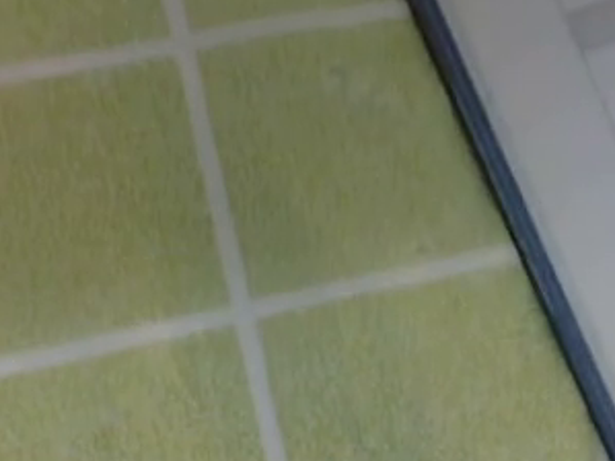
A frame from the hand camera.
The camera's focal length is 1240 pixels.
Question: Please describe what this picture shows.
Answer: The picture shows a close, slightly blurry view of a green surface divided by pale grid lines, with a dark bluish strip and a whitish surface on the right.

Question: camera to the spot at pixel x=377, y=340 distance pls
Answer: 18.2 cm.

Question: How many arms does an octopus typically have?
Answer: An octopus typically has eight arms.

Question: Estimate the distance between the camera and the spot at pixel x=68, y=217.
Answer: 17.9 cm.

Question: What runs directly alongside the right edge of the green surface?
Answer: A dark blue strip runs directly alongside the right edge of the green surface.

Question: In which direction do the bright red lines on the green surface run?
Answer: The lines on the green surface are not bright red; they are pale greyish white and cross one another in a grid.

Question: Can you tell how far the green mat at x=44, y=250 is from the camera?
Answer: 17.8 cm.

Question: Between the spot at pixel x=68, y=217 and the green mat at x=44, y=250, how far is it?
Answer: 0.6 cm.

